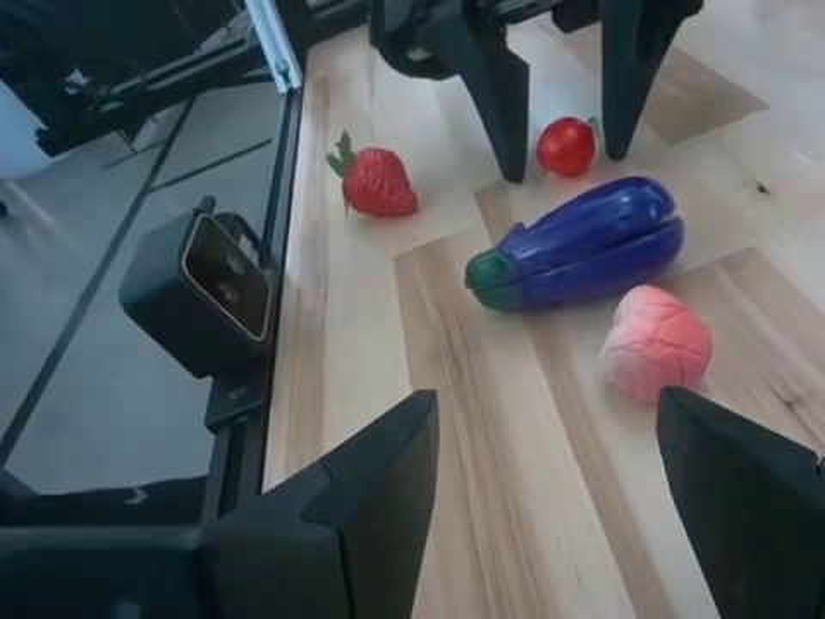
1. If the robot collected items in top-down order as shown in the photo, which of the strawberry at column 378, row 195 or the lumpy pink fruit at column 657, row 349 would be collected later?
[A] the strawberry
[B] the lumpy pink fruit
[B]
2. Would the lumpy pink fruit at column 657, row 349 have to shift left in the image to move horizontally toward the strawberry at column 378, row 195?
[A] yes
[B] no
[A]
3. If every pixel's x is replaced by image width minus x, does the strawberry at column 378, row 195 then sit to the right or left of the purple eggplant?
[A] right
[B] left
[A]
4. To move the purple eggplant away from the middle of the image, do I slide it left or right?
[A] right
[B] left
[A]
